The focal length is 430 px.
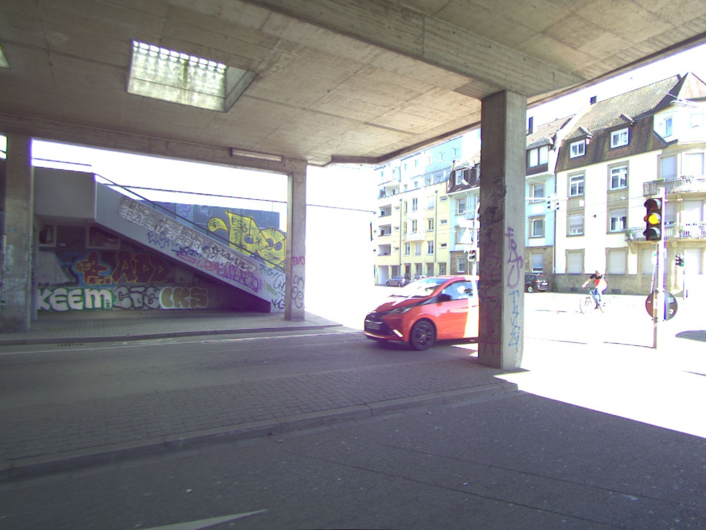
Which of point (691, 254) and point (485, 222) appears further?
point (691, 254)

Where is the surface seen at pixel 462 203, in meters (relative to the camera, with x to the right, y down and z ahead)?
(12.99, -6.98, 51.85)

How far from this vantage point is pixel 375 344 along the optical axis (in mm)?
8925

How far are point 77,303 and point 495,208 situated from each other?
13.2 m

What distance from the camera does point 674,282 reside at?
108ft

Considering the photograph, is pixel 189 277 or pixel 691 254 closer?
pixel 189 277

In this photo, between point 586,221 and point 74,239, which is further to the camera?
point 586,221

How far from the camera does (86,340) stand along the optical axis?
32.0ft

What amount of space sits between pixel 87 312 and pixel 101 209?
10.2 ft

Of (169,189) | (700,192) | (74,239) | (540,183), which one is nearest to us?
(74,239)

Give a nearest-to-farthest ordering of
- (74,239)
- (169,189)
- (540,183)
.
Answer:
(74,239) < (169,189) < (540,183)

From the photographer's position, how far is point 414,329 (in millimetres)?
8715

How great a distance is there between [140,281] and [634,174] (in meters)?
37.2

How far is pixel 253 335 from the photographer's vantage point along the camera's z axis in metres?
10.3

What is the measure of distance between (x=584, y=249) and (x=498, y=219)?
37281 millimetres

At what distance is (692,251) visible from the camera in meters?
32.7

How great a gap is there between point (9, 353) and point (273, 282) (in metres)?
8.20

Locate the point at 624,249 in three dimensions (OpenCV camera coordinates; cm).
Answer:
(2232, -122, 3587)

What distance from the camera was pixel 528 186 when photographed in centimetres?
4402

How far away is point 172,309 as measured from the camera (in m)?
14.2

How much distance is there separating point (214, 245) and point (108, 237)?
11.9 feet

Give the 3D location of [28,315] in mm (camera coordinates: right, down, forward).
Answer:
(-8748, 1310, 11669)

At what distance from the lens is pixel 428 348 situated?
27.9 feet
